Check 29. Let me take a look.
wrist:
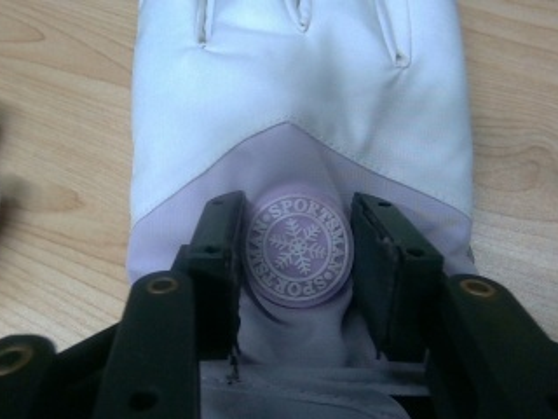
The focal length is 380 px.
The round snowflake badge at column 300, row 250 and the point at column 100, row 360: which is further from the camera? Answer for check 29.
round snowflake badge at column 300, row 250

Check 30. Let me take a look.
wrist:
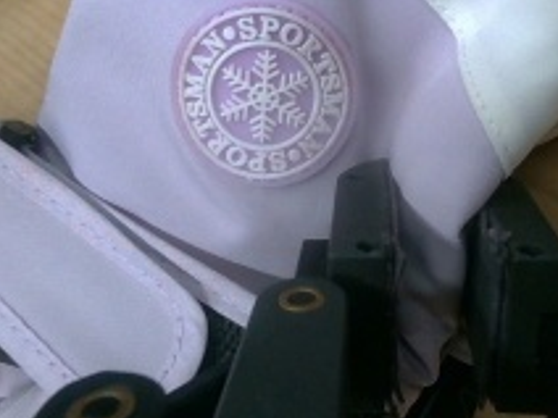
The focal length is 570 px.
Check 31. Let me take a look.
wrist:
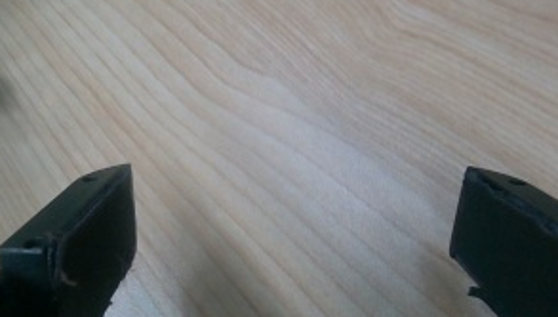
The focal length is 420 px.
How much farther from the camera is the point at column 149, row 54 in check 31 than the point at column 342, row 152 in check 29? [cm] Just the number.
6.2

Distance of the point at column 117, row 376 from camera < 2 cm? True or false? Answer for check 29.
false

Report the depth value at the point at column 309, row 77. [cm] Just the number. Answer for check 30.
8.4

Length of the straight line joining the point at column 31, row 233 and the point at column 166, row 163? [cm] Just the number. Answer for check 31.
7.4

